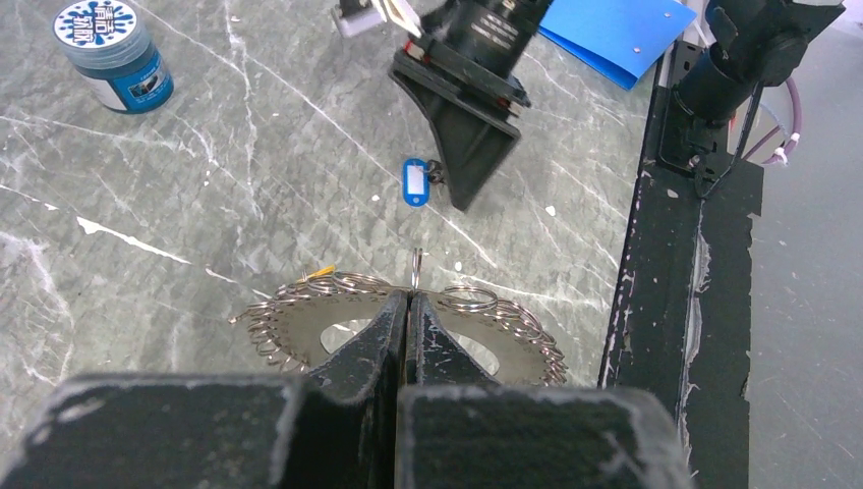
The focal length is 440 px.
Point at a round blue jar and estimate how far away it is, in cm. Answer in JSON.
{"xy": [100, 31], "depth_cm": 34.4}
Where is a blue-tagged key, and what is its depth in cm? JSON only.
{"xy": [414, 175], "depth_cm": 40.1}
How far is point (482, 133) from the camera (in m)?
0.314
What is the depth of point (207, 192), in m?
0.372
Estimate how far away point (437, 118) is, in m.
0.311
